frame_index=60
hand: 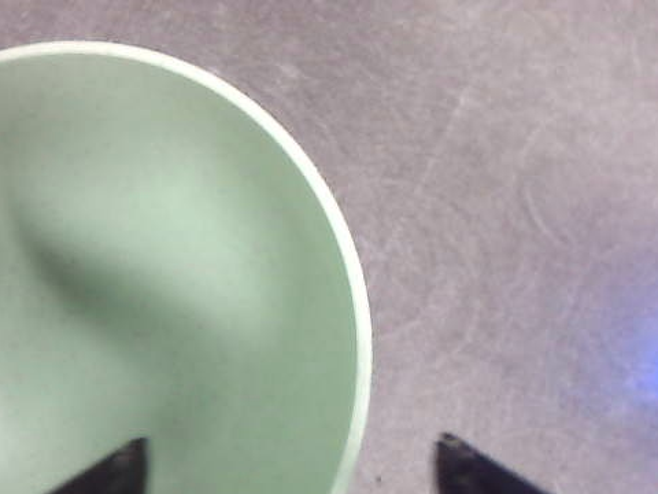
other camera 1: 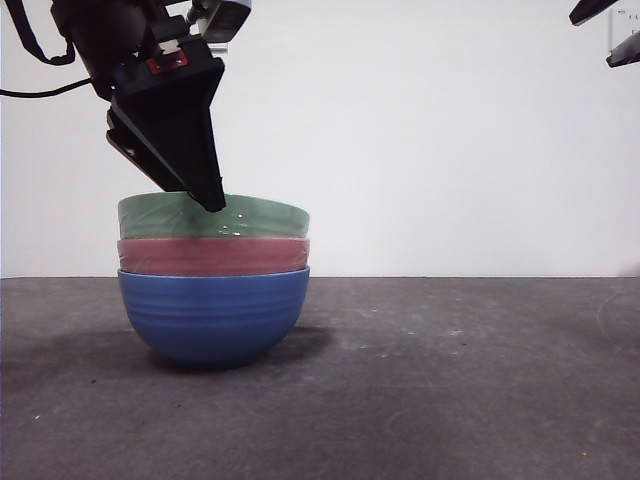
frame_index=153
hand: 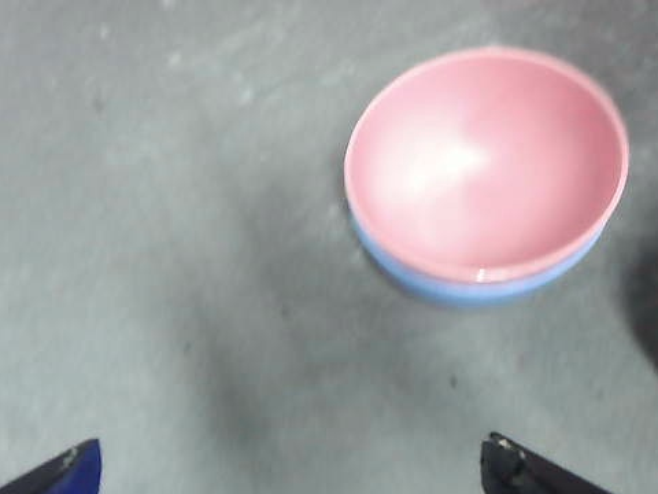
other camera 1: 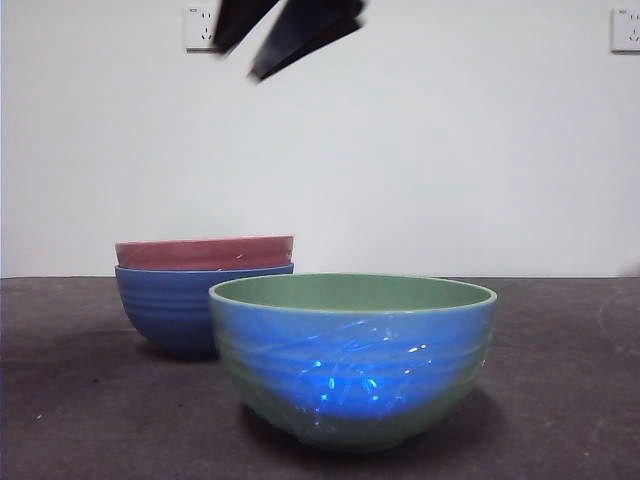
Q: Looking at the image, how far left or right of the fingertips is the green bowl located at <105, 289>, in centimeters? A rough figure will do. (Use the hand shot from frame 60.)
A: 7 centimetres left.
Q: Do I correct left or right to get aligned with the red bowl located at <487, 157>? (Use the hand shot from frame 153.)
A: Right.
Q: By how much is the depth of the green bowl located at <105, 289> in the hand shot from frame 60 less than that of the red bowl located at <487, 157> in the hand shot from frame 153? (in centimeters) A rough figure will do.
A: 20 centimetres.
